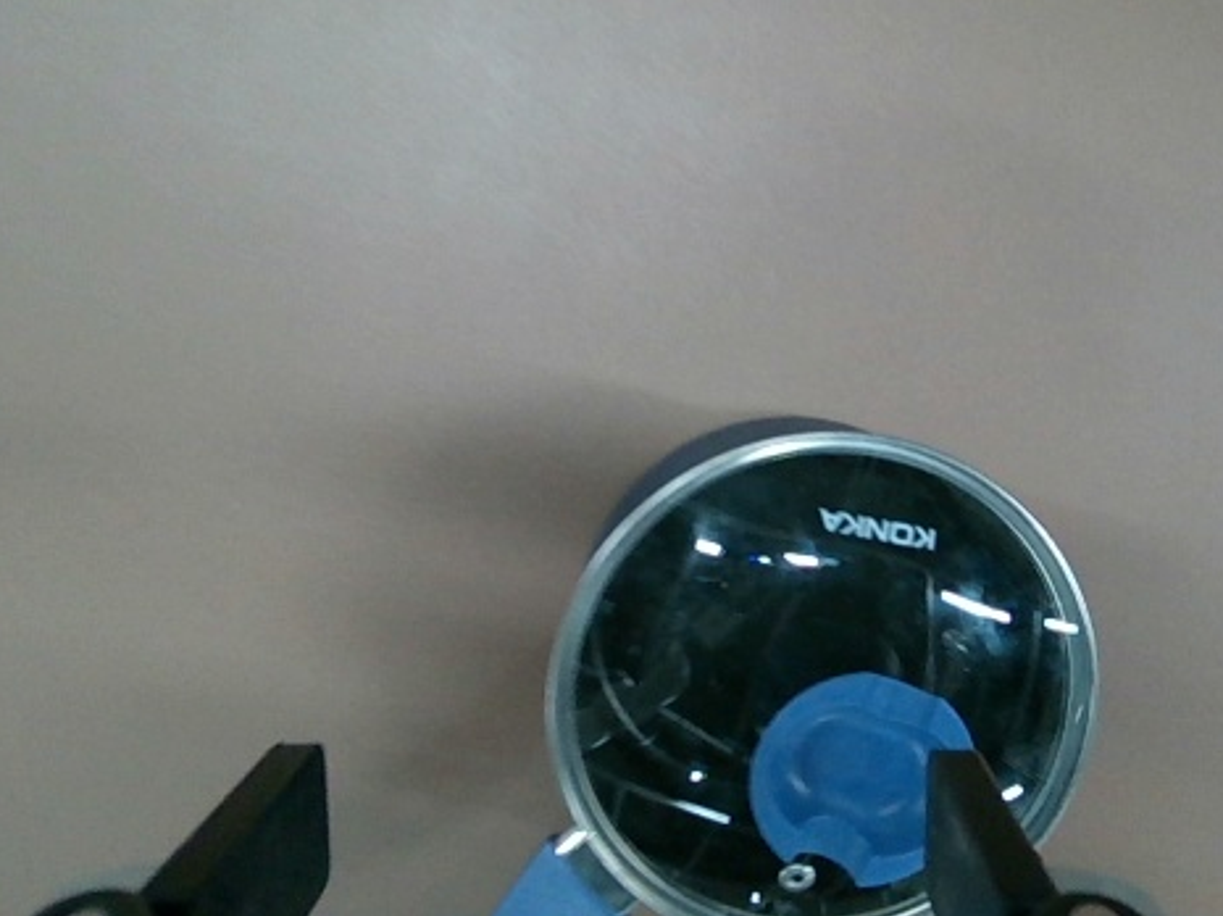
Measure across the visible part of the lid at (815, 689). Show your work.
Real span ~ 17.3 cm
Endpoints: (572, 608), (1073, 776)
Apparent span = sqrt((1073 - 572)**2 + (776 - 608)**2) = 528 px
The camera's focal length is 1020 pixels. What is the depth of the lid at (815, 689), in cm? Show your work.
Depth = focal length * real span / apparent span = 1020 * 17.3 / 528 = 33.4 cm
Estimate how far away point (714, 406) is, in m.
0.386
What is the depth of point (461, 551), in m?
0.387
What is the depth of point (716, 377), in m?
0.384
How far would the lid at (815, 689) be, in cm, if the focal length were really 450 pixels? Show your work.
Depth = focal length * real span / apparent span = 450 * 17.3 / 528 = 14.7 cm
